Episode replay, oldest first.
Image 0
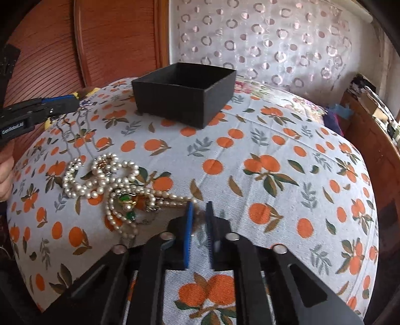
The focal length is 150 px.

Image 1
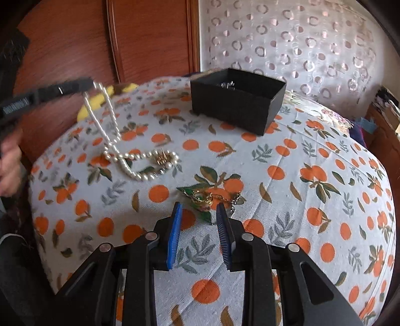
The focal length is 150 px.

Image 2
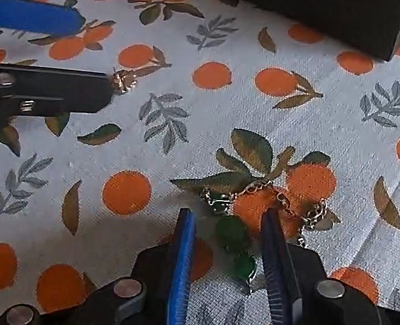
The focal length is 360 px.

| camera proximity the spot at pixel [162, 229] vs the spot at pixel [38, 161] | the spot at pixel [162, 229] |
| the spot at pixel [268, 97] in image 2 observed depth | 6.7 inches |
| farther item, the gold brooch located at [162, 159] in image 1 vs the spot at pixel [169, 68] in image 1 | the spot at pixel [169, 68] in image 1 |
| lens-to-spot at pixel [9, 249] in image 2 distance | 5.3 inches |
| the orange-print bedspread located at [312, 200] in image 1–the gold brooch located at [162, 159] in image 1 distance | 7.1 inches |
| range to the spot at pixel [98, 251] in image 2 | 5.2 inches |
